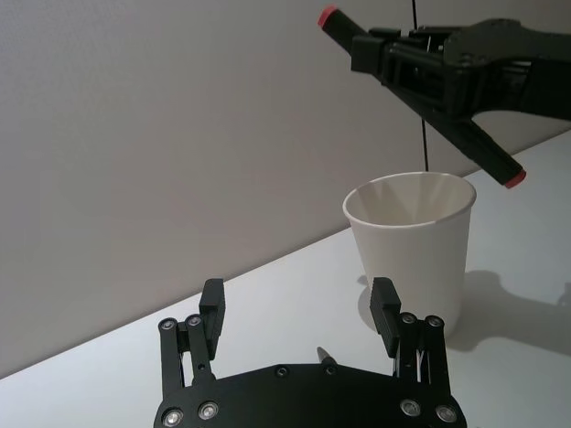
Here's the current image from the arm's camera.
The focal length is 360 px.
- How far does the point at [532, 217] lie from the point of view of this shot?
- approximately 39.0 cm
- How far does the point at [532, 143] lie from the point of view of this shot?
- approximately 56.8 cm
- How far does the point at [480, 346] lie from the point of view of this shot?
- approximately 26.2 cm
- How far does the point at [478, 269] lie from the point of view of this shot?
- approximately 33.5 cm
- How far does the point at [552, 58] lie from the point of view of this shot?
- approximately 15.3 cm
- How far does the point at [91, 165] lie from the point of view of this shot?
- approximately 33.3 cm
